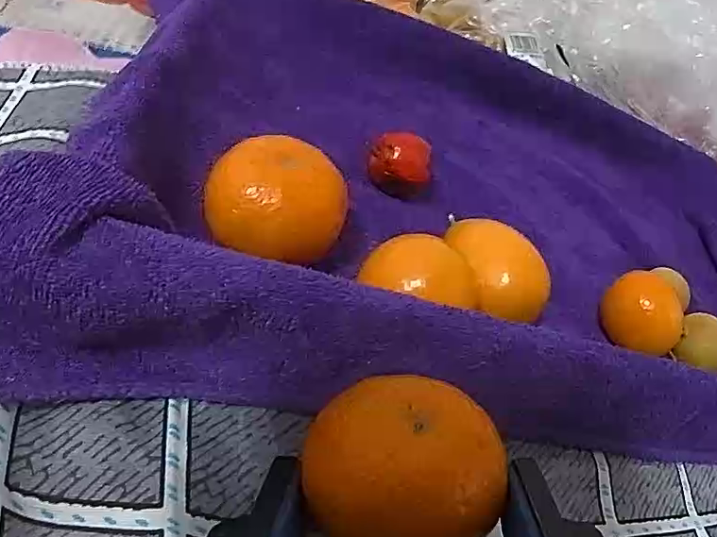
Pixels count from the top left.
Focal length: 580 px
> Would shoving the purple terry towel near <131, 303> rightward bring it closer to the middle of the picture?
yes
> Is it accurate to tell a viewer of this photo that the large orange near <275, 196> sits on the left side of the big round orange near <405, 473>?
yes
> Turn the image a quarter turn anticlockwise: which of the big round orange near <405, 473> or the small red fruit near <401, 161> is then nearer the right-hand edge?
the big round orange
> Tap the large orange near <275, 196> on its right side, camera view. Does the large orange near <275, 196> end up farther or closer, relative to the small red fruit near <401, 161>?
farther
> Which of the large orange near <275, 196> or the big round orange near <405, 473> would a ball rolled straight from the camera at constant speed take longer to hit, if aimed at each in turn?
the large orange
